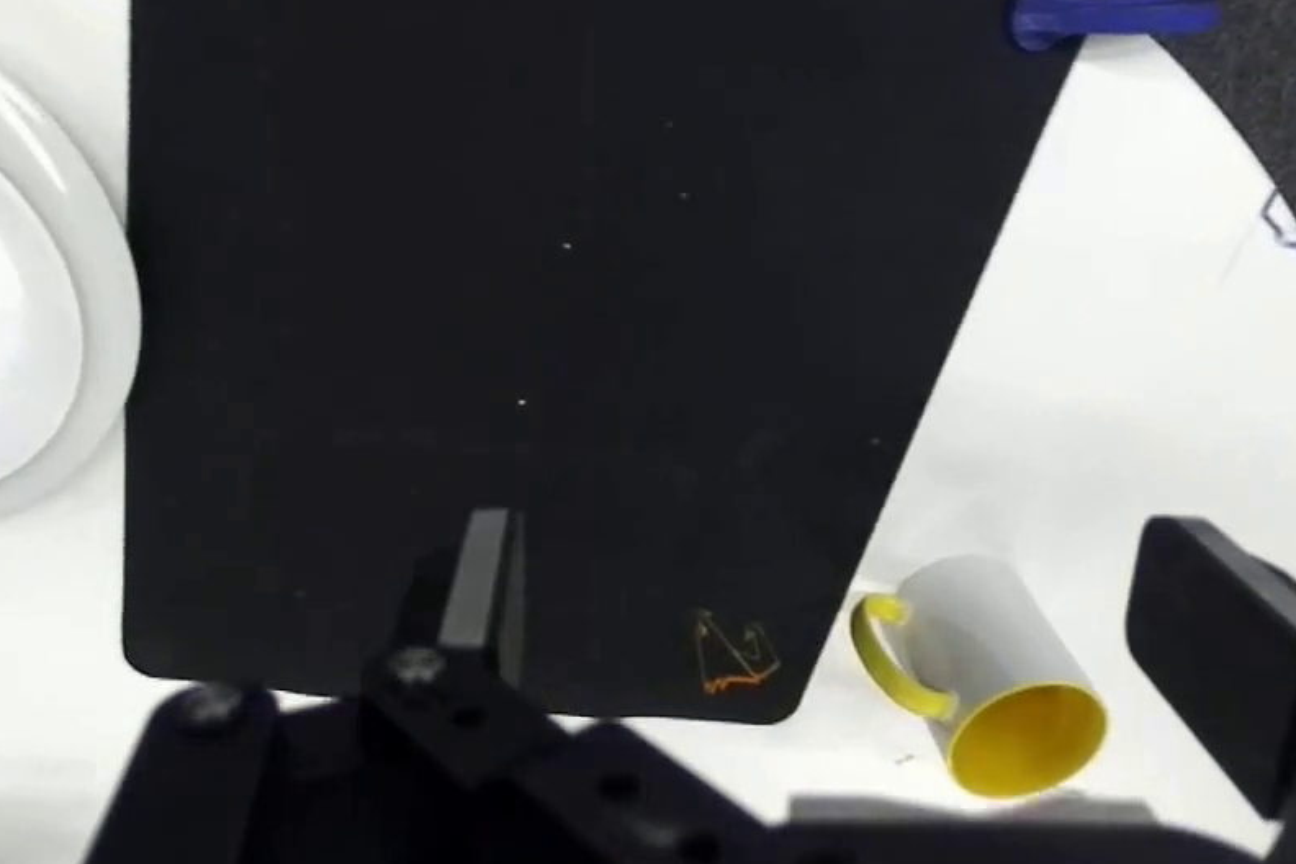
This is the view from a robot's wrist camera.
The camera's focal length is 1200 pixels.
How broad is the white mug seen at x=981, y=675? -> ~7.6 cm
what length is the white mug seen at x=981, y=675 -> ~12.4 cm
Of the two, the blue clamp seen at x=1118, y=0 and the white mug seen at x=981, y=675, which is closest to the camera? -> the blue clamp
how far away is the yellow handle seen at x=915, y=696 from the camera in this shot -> ~59.2 cm
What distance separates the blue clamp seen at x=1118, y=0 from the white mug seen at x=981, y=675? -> ~30.8 cm
